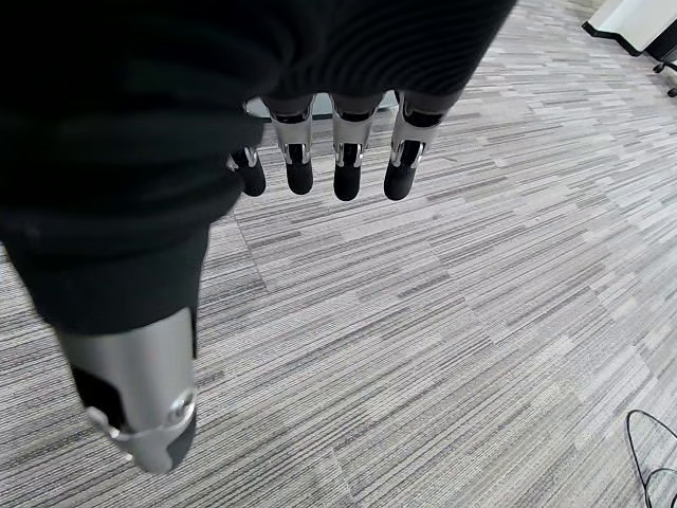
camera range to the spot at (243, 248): 72.0 cm.
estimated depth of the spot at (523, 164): 119.2 cm.
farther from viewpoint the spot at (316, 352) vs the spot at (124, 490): The spot at (316, 352).
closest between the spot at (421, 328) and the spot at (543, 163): The spot at (421, 328).
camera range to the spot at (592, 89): 170.8 cm.
